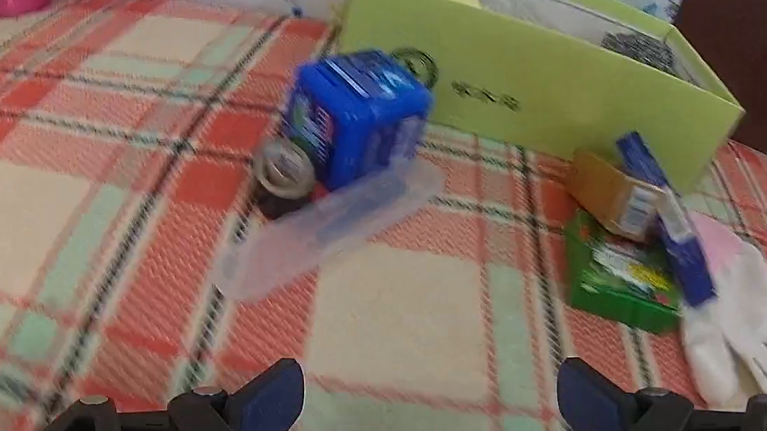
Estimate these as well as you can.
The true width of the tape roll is 3 cm.
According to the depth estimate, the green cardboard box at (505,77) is 31 cm from the camera.
